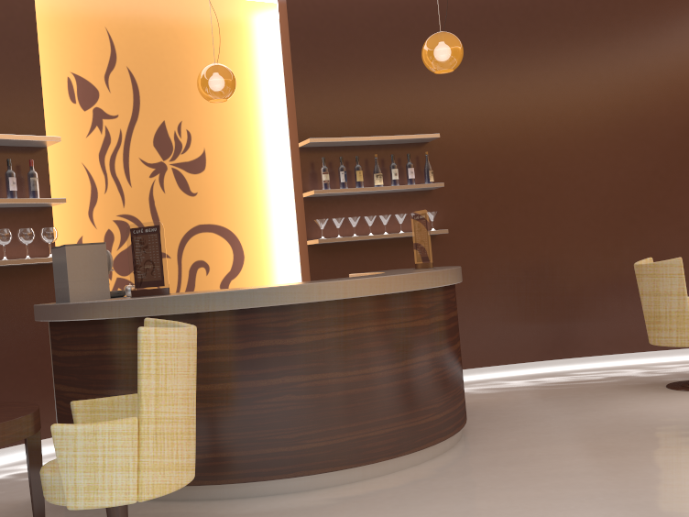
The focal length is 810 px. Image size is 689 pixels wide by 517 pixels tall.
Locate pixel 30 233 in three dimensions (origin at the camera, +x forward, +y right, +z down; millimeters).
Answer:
(5642, -2222, -179)

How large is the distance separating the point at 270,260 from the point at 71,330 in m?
3.38

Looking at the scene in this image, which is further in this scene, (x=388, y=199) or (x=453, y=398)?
(x=388, y=199)

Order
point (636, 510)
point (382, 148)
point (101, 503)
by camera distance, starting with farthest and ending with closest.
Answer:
point (382, 148) > point (636, 510) > point (101, 503)

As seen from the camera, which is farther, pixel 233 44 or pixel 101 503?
pixel 233 44

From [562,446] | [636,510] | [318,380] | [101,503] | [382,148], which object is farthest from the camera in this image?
[382,148]

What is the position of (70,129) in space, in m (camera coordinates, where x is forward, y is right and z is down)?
(6.82, -2.34, -1.10)

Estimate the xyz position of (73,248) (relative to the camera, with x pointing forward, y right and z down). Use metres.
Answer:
(4.70, -1.59, -0.06)

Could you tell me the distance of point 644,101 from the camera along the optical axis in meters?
7.89

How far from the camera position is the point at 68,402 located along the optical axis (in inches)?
183

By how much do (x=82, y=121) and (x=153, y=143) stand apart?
0.65 metres

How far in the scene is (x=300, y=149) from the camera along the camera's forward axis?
7.18 meters

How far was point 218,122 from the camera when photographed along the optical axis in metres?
7.59

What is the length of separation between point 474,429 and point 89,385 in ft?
8.39

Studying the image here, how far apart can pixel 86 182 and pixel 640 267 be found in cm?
458

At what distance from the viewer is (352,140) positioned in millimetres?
7114

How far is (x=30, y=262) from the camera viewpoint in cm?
556

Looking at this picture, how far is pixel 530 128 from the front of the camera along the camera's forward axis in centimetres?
783

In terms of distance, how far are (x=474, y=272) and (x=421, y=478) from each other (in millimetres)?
3545

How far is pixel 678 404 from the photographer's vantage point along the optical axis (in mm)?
5820

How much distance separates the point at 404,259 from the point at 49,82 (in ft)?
11.4

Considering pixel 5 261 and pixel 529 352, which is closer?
pixel 5 261

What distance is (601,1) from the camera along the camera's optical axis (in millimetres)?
7892
